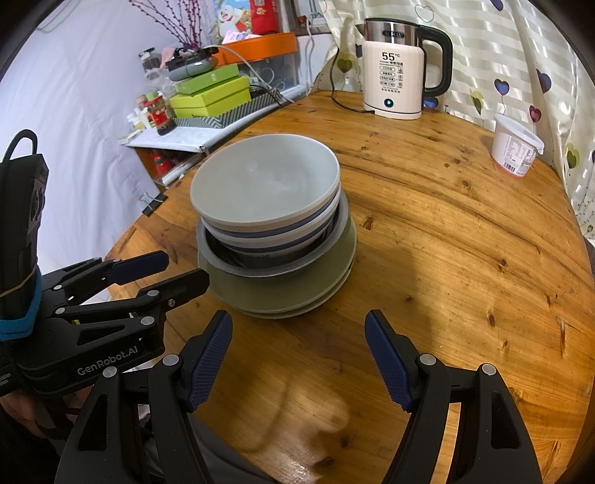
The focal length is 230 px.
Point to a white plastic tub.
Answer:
(515, 145)

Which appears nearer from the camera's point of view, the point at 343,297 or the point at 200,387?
the point at 200,387

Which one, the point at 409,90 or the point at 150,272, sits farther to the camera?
the point at 409,90

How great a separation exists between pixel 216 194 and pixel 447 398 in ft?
0.589

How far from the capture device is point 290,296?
16.9 cm

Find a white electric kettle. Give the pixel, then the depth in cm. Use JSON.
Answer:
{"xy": [398, 67], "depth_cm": 30.9}

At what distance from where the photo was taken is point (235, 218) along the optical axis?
0.497 ft

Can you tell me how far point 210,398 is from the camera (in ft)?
0.518

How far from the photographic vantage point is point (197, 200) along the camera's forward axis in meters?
0.143

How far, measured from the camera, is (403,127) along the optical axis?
37.4 cm

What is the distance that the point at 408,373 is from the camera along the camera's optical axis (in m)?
0.066

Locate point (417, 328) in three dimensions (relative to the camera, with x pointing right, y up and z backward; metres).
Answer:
(0.103, -0.065, -0.169)

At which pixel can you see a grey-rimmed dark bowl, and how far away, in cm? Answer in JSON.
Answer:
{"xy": [275, 268], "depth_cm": 15.1}

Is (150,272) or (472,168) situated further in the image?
(472,168)

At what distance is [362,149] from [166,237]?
0.327 metres

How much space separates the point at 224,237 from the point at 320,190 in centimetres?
7.2

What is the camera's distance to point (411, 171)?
28.7 cm

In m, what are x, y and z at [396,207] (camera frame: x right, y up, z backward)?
(0.118, 0.053, -0.251)

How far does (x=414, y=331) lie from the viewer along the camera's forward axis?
16.7 cm

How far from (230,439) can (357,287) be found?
0.577 ft
